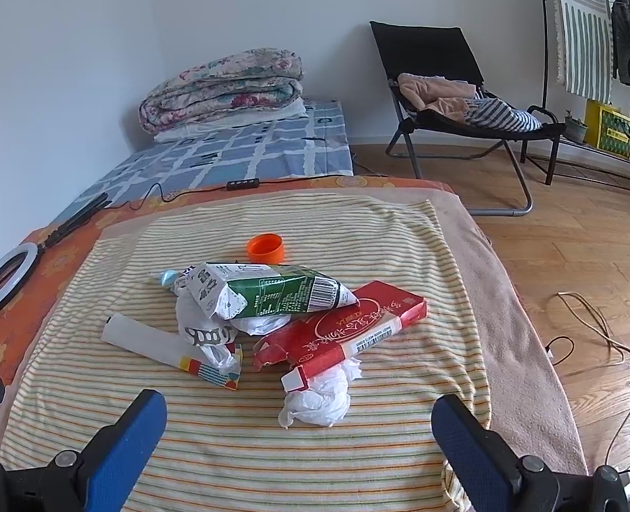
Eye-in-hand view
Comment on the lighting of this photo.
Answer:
The room is lit brightly enough to see the objects clearly.
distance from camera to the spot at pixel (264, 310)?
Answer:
I'd say 10.5 inches.
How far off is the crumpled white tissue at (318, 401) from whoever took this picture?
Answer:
I'd estimate 8.8 inches.
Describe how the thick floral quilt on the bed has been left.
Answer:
folded in a pile
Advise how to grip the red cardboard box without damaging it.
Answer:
gently, to avoid crushing it
